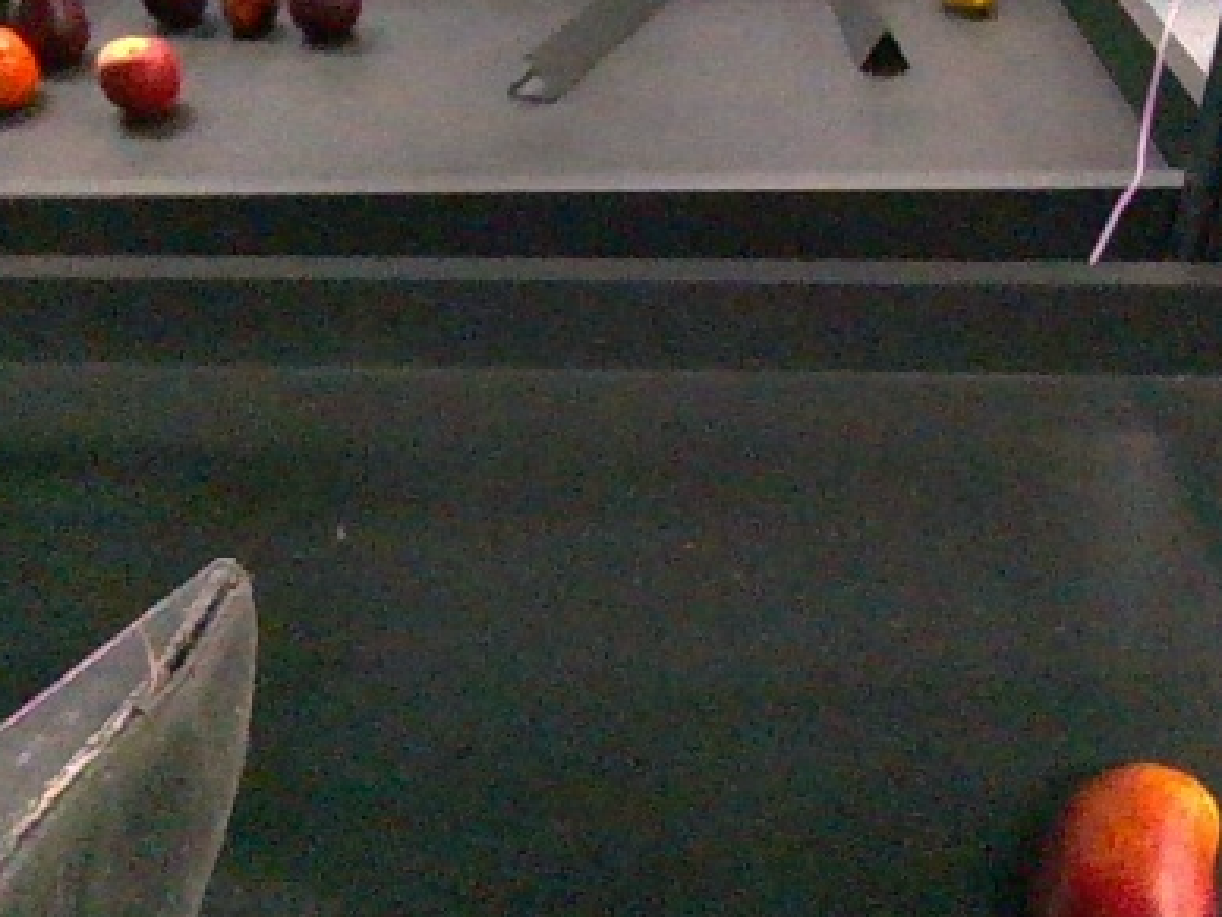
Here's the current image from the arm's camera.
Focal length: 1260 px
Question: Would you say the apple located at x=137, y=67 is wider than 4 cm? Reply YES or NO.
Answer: YES

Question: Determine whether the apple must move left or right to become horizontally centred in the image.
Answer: right

